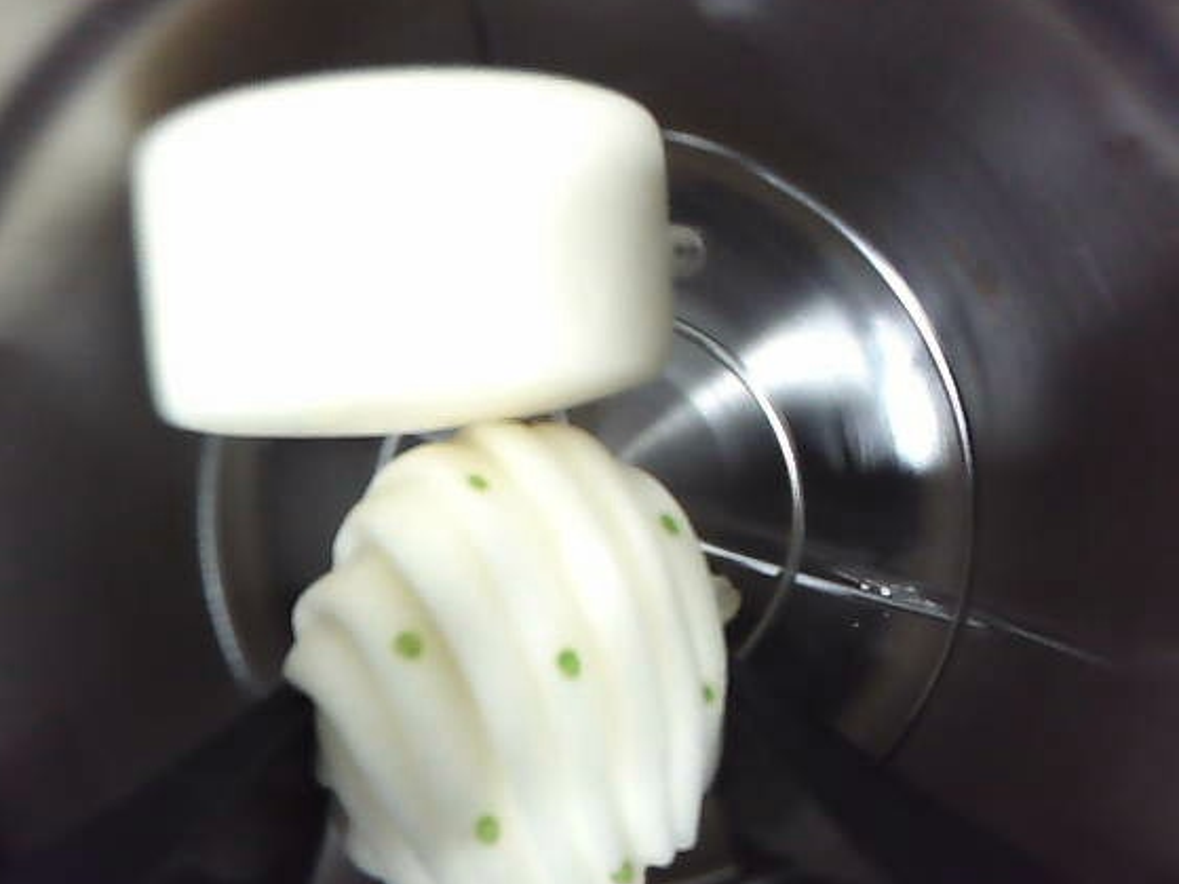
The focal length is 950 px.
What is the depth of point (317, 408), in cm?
9.7
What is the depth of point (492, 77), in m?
0.095
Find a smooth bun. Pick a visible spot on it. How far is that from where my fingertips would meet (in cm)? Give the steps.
Where the fingertips would meet: pixel (528, 687), depth ≈ 12.3 cm
Smooth bun: pixel (401, 241), depth ≈ 9.3 cm
Ahead = object depth - fingertip depth = 9.3 - 12.3 = -3.0 cm
Right of the fingertips ≈ -1.3 cm
Down from the fingertips ≈ -5.1 cm
Straight-line distance = sqrt(ahead^2 + right^2 + down^2) = sqrt((-3.0)^2 + (-1.3)^2 + (-5.1)^2) = 6.1 cm
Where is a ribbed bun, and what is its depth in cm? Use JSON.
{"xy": [524, 695], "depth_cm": 9.3}
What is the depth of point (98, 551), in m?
0.124
